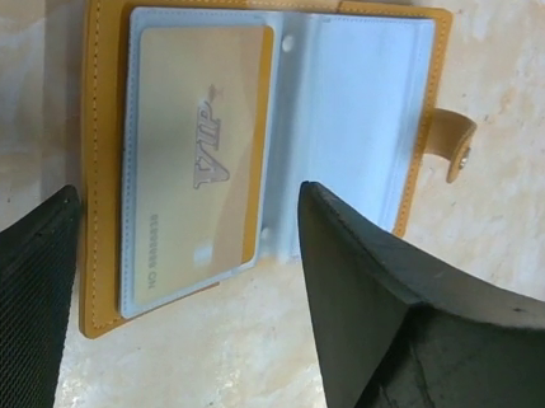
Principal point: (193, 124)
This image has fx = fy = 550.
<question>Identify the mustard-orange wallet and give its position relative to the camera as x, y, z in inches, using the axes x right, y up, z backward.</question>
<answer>(0.9, 0.4, -7.3)</answer>
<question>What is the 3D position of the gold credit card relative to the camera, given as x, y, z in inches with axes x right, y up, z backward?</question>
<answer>(0.1, 0.3, -6.7)</answer>
